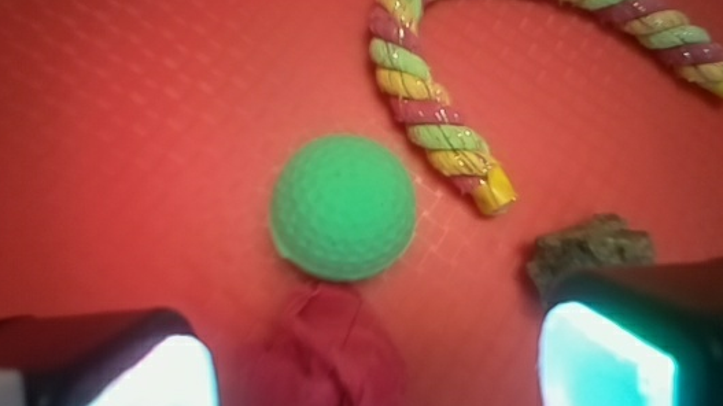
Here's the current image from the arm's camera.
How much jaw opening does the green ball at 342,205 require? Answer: 0.038 meters
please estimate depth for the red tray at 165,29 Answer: 0.154 meters
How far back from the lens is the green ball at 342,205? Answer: 0.114 meters
